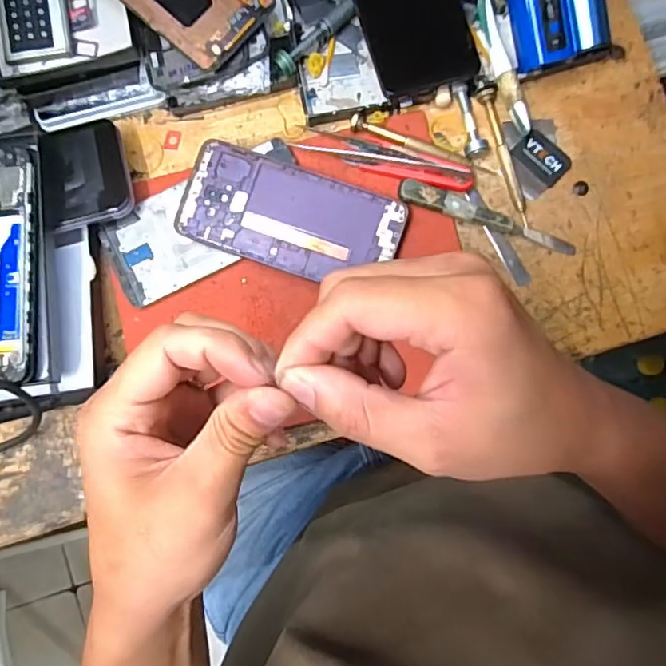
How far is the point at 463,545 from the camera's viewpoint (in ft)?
1.16

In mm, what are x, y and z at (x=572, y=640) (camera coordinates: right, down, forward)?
(115, 148, 265)

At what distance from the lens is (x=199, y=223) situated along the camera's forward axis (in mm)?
402

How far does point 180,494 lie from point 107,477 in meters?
0.03

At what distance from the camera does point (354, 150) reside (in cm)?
40.6

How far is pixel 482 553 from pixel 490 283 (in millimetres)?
219

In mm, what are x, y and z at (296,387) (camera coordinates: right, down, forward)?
(-14, 21, 209)

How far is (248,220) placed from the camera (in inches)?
15.79

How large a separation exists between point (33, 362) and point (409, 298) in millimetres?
280

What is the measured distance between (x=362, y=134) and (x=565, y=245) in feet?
0.55

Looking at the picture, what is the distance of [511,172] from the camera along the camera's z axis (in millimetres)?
403

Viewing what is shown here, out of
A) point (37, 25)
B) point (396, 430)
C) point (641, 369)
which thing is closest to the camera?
point (396, 430)

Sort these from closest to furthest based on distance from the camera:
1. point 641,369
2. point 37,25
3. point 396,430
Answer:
1. point 396,430
2. point 37,25
3. point 641,369

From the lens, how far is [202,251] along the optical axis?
40.3cm

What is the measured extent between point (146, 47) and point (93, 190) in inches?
6.66

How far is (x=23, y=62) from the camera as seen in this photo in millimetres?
375

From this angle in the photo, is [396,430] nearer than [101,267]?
Yes

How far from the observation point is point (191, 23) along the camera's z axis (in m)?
0.37

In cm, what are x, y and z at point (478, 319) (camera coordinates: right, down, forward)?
(4.9, -0.4, 18.5)

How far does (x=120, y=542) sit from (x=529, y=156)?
36.4cm

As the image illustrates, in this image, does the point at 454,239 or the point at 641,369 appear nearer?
the point at 454,239

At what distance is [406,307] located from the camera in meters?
0.19

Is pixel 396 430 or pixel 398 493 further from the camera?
pixel 398 493
